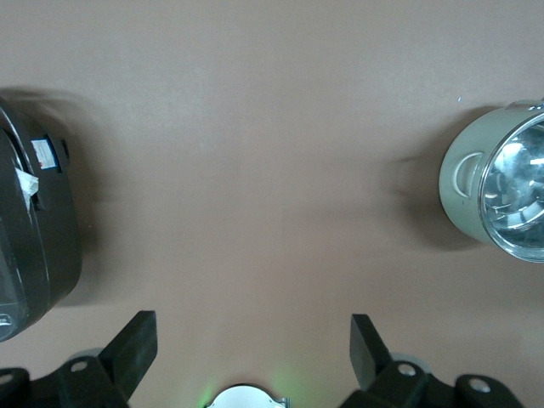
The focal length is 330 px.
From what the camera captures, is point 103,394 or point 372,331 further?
point 372,331

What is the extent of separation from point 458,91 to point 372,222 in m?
0.280

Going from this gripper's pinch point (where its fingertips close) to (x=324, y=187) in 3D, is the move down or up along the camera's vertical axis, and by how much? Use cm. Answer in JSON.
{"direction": "up", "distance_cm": 10.0}

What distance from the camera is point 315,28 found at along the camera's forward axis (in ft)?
1.822

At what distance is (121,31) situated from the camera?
54.8 cm

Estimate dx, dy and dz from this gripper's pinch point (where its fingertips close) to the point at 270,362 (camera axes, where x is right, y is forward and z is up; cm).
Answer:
(0.2, 54.5, -27.3)

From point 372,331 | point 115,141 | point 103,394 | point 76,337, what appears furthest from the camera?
point 76,337

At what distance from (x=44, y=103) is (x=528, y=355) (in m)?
1.101

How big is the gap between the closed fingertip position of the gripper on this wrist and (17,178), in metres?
0.459

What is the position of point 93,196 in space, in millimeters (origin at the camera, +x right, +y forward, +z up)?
(-340, 613, 20)

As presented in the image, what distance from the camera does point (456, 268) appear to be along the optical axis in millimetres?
669

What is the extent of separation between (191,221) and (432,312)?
0.532m

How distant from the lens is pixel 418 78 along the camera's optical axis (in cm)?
57.9

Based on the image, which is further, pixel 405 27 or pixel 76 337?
pixel 76 337

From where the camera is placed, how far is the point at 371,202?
63.1cm

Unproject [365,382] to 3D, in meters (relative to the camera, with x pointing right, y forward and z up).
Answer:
(0.036, 0.127, -0.068)

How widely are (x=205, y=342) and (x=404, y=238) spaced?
1.518 ft

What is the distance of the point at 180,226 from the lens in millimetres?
632

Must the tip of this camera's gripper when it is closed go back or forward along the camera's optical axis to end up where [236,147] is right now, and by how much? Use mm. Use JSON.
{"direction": "forward", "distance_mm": 435}

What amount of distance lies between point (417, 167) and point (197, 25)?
46.5 cm

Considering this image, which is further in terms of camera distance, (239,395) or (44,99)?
(239,395)

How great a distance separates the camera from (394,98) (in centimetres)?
58.6

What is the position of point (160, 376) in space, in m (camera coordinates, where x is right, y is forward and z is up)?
(-0.249, 0.711, -0.368)

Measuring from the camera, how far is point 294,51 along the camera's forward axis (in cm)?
56.3

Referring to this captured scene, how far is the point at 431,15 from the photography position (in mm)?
555

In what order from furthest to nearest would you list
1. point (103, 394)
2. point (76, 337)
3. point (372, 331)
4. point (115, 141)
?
1. point (76, 337)
2. point (115, 141)
3. point (372, 331)
4. point (103, 394)

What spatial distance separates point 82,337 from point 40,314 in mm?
207
